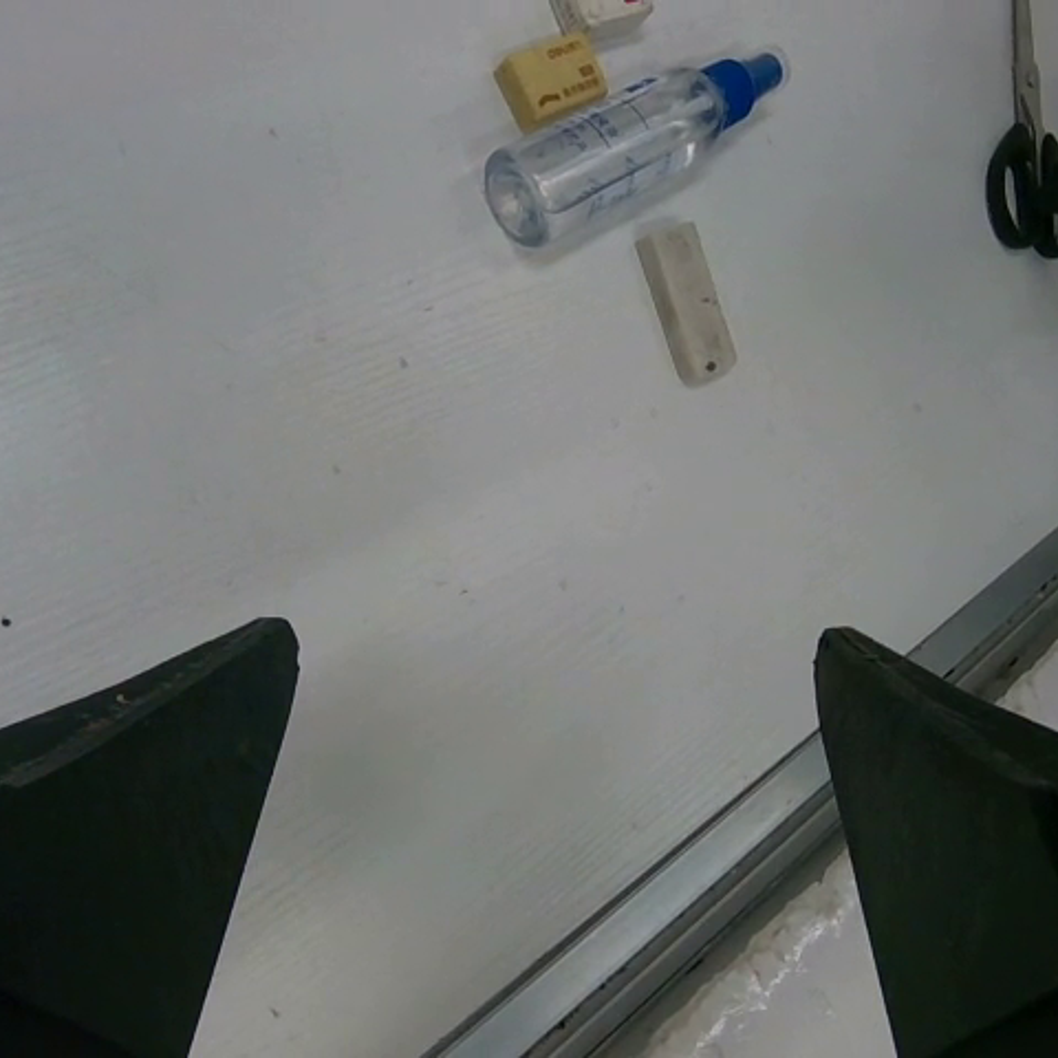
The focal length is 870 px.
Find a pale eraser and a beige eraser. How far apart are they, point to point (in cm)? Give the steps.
Pale eraser: at (671, 254), depth ≈ 30.4 cm
Beige eraser: at (549, 78), depth ≈ 28.0 cm
Difference across the image ≈ 6.5 cm
Depth difference = 30.4 - 28.0 = 2.4 cm
Total distance = √(difference across the image² + depth difference²) = √(6.5² + 2.4²) = 6.9 cm
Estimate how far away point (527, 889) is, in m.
0.28
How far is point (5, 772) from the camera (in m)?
0.08
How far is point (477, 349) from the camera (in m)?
0.28
